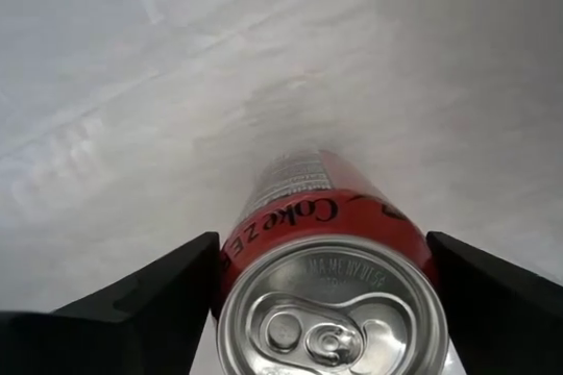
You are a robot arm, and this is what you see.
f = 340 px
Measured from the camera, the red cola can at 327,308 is 8 cm away.
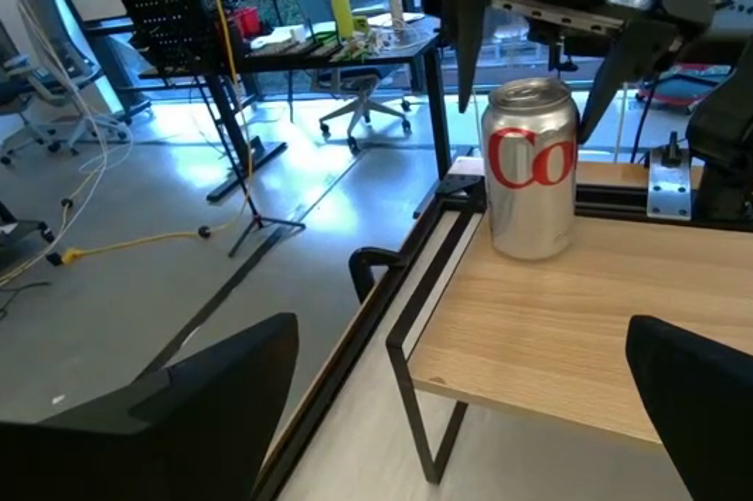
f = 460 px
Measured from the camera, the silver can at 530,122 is 29 cm away.
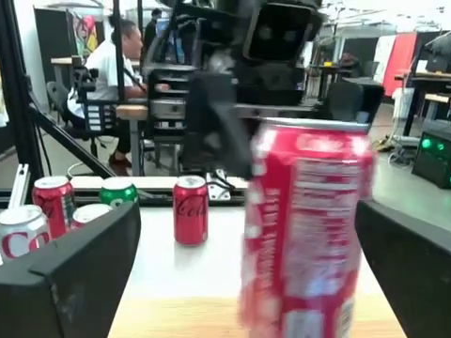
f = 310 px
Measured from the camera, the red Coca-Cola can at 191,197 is 55 cm away.
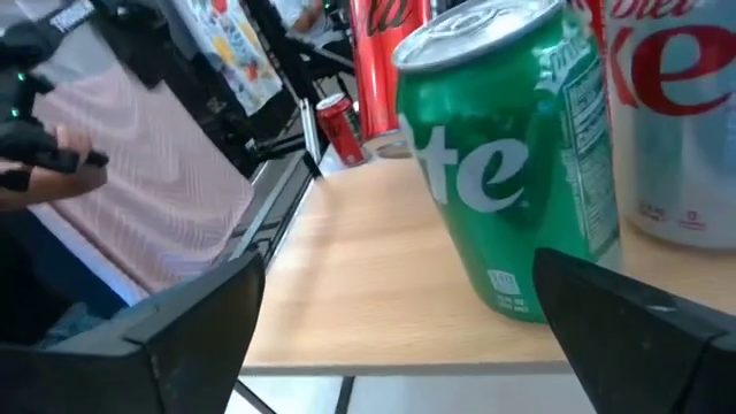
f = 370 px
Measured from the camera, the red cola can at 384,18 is 22 cm away.
